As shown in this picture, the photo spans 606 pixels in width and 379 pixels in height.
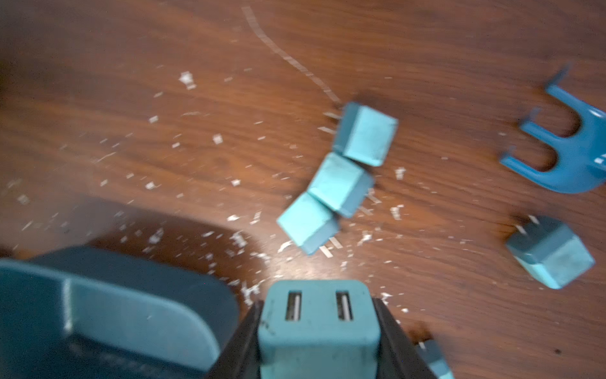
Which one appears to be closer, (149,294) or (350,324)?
(350,324)

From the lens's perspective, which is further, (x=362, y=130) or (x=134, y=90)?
(x=134, y=90)

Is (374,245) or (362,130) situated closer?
(362,130)

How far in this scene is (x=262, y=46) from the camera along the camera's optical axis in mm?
206

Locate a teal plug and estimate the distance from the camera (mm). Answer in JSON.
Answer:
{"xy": [318, 317], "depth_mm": 71}

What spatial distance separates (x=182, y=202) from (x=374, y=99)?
0.219 m

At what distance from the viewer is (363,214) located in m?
0.217

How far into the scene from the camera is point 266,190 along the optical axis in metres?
0.225

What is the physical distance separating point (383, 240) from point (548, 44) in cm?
21.0

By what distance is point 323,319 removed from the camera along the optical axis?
0.231 ft

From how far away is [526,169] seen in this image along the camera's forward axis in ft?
0.616

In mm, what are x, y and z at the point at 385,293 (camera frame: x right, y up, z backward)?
(87, -102, -225)

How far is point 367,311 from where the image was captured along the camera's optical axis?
0.073m

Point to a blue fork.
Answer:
(573,164)

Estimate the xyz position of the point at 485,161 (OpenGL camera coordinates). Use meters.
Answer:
(0.170, 0.024, -0.197)

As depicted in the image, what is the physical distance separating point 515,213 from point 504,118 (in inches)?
3.31

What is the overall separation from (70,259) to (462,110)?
0.411 m

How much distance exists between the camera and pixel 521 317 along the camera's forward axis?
0.213m

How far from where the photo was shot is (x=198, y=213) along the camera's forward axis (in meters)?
0.236
